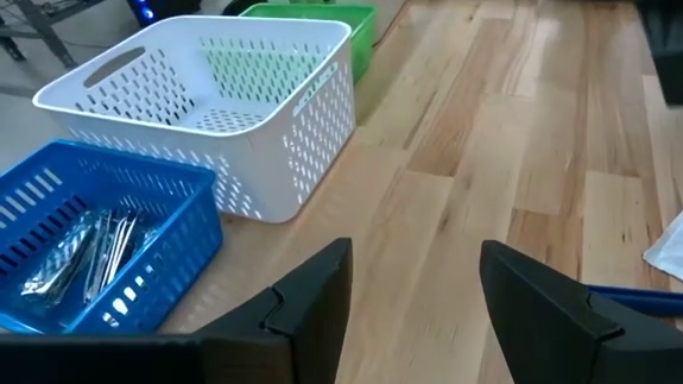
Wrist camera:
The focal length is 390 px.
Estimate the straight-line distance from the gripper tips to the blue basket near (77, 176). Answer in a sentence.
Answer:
The blue basket is located 0.298 m from the end effector's fingertips.
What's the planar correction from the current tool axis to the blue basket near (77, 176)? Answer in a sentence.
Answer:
To line the gripper up with the blue basket near (77, 176) in its own frame, it should move 0.239 m left and 0.029 m down.
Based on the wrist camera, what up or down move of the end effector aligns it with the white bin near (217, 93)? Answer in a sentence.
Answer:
In the eye-in-hand camera, the up/down gap between the gripper's aim and the white bin near (217, 93) is 0.021 m up.
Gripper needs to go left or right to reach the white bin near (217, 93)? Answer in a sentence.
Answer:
The white bin near (217, 93) lies to the gripper's left.
